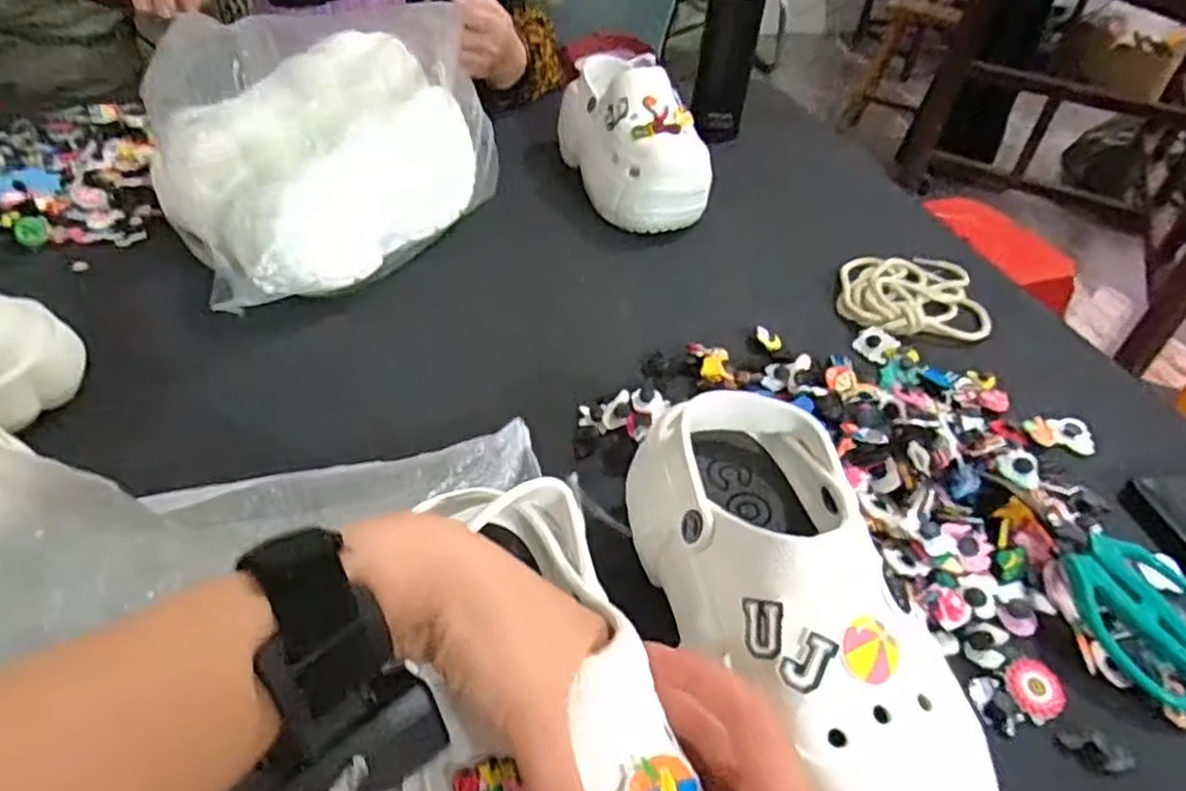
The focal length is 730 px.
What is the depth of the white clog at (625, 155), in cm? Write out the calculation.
Opposite edges: (639, 54), (639, 234)
True size ≈ 18.5 cm
Size in pixels = 234 - 54 = 180 px
Depth = focal length × true size / size in pixels = 730 × 18.5 / 180 = 75.0 cm
